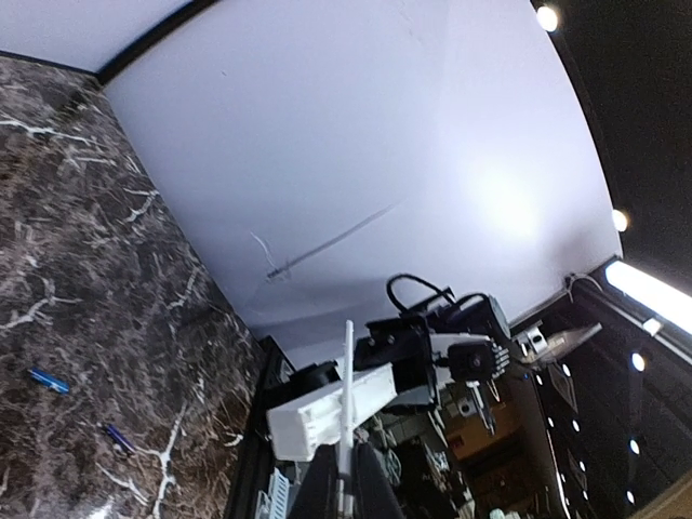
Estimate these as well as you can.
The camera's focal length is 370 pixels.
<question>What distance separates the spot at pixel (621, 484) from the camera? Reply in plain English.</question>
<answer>The range from the camera to the spot at pixel (621, 484) is 285.7 centimetres.</answer>
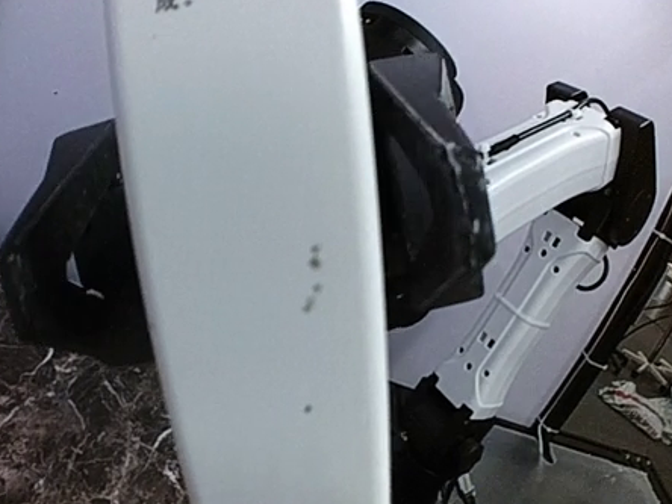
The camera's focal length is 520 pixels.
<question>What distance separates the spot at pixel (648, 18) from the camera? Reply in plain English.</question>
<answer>The range from the camera to the spot at pixel (648, 18) is 54.5 centimetres.</answer>
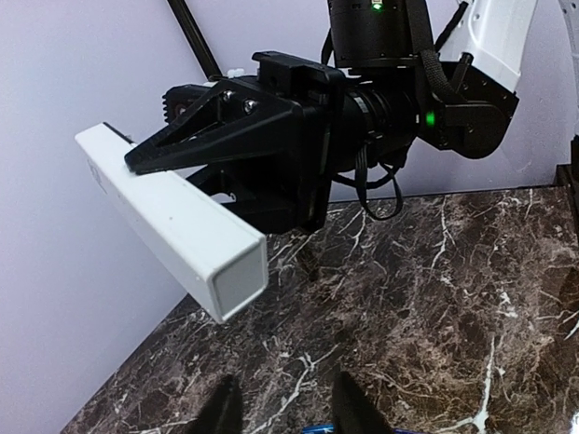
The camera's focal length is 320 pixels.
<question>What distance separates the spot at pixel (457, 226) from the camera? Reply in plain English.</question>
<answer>The range from the camera to the spot at pixel (457, 226) is 47.9 centimetres.</answer>
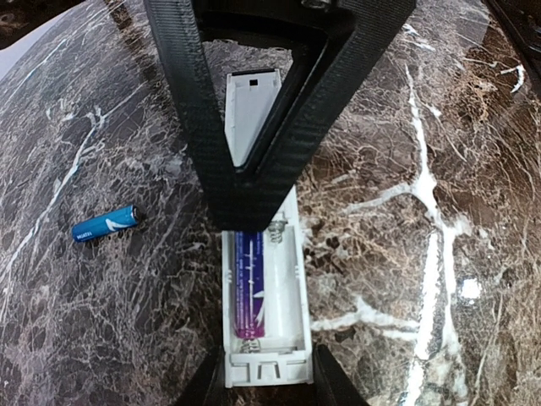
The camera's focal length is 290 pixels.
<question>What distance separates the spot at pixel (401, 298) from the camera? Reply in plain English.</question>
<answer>The range from the camera to the spot at pixel (401, 298) is 10.7 centimetres.</answer>
